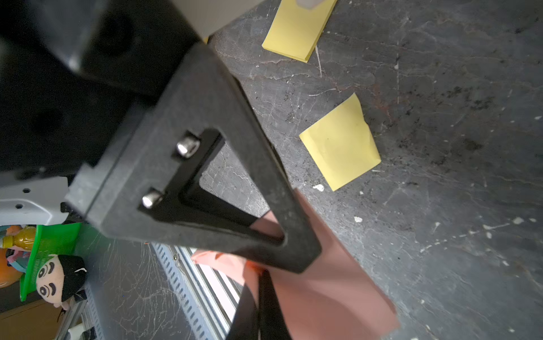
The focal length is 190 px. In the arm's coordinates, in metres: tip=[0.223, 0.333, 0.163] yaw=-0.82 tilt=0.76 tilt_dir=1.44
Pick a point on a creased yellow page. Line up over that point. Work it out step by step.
Creased yellow page: pixel (338, 139)
Going straight down, the gripper lands at: (328, 228)
Error right in the picture ≈ 0.014 m
Error up in the picture ≈ 0.097 m
Picture right, in the arm's axes = (cos(yaw), sin(yaw)) = (cos(-0.82), sin(-0.82)) = (0.682, -0.731)
Picture up, in the arm's axes = (-sin(yaw), cos(yaw)) = (0.731, 0.682)
Move = error right × picture right + error up × picture up = 0.014 × (0.682, -0.731) + 0.097 × (0.731, 0.682) = (0.080, 0.056) m
Goal = tip + move = (0.223, 0.333) + (0.080, 0.056) = (0.303, 0.389) m
Length of the move = √(0.080² + 0.056²) = 0.098 m
Lined up before the move (within 0.02 m)? 0.098 ≥ 0.02, so no
